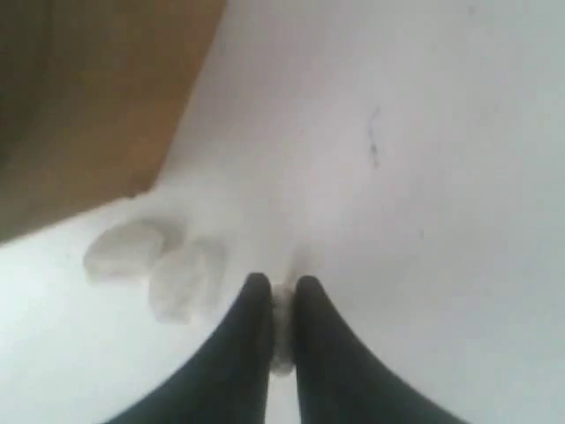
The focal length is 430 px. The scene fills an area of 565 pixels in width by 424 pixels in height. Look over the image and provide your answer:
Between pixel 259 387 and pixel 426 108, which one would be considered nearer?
pixel 259 387

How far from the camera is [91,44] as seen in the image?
7.5 cm

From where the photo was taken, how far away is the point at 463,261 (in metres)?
0.119

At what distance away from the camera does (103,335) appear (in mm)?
153

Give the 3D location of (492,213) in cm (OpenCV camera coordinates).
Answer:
(5.5, 0.5, 11.4)

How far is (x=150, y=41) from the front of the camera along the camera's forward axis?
9.2 cm

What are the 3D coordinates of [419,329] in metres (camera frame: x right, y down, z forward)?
(0.040, 0.040, 0.128)

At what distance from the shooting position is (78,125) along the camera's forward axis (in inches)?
3.32

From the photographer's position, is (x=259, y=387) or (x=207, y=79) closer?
(x=259, y=387)

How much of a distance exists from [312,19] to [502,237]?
2.94 inches

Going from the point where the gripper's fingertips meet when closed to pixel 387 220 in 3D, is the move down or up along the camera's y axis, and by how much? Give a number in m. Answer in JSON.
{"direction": "up", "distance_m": 0.024}

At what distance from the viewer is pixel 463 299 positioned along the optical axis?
0.123m

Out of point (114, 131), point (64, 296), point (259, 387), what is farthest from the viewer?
point (64, 296)

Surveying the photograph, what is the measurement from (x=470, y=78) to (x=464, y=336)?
2.85 inches

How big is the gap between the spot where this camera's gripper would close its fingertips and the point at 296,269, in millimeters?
14

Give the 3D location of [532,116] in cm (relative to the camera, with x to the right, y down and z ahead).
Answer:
(6.0, -1.9, 10.5)

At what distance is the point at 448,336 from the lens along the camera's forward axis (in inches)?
5.01

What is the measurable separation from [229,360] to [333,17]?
82mm

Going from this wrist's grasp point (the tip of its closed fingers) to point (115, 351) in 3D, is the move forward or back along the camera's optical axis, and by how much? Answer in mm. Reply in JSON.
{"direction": "forward", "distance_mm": 34}

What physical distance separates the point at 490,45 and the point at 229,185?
76 millimetres

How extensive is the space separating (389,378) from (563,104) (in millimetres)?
77

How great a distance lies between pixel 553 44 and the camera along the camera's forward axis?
3.94 inches

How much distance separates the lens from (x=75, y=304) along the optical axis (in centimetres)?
15.1

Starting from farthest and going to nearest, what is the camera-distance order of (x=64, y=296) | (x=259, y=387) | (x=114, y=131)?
(x=64, y=296), (x=114, y=131), (x=259, y=387)

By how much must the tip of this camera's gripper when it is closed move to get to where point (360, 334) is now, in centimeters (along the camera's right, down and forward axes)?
(2.5, 1.1, 1.2)

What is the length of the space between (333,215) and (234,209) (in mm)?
29

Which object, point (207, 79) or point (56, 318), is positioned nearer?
point (207, 79)
